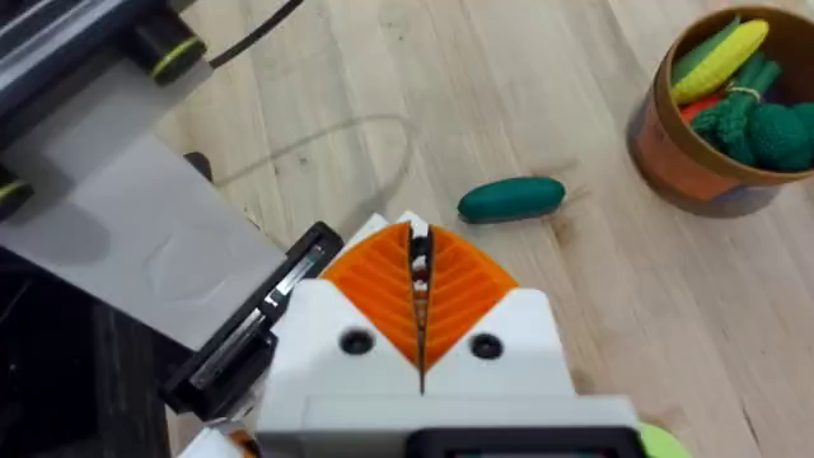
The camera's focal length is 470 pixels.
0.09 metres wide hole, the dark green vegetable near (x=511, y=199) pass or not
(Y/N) Y
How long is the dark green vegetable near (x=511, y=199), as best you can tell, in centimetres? It's about 9.2 centimetres long.
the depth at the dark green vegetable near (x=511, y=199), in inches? Close to 15.6 inches.
